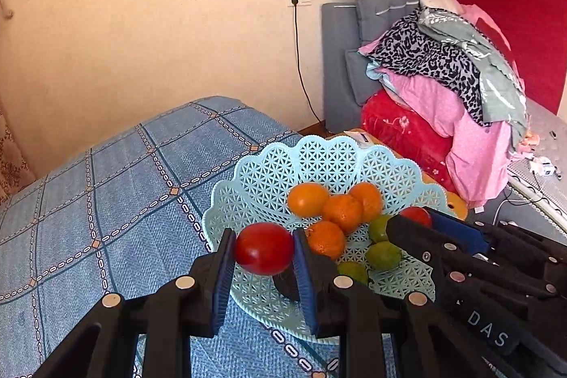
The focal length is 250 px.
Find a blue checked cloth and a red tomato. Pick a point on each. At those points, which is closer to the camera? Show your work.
Blue checked cloth: at (114, 221), depth ≈ 27.5 cm
Red tomato: at (265, 245), depth ≈ 10.6 cm
Compare the depths: 10.6 < 27.5
Closer to the camera: red tomato
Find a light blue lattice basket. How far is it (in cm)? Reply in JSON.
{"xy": [256, 194], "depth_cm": 24.8}
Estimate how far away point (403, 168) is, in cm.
23.3
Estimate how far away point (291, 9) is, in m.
1.118
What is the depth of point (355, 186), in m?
0.237
